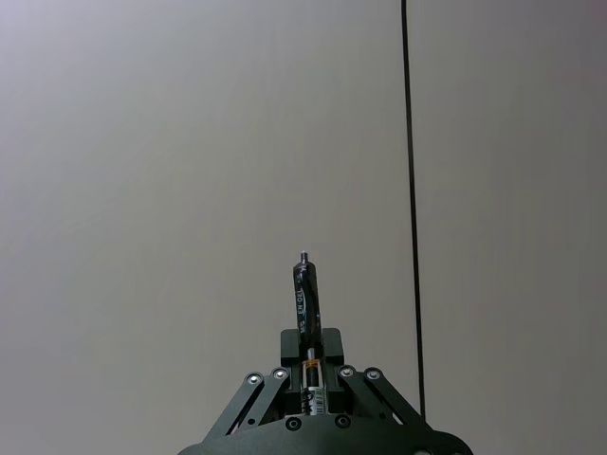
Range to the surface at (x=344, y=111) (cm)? 31.4
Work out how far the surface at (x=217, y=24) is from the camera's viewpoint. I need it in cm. 33.9
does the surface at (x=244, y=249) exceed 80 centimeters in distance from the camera no
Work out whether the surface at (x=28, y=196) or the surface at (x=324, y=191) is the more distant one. surface at (x=28, y=196)
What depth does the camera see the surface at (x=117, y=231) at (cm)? 37.9
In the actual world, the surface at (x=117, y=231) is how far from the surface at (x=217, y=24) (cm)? 22.4
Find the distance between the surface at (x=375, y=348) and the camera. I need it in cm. 32.3
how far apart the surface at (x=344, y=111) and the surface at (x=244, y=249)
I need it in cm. 15.2
